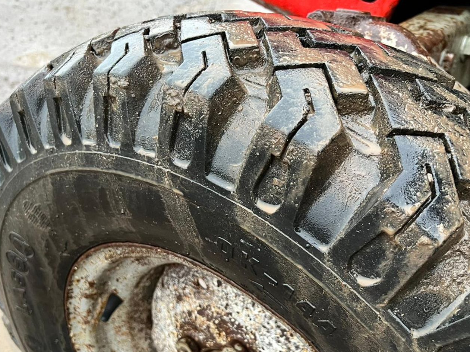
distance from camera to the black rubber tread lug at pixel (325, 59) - 24 inches
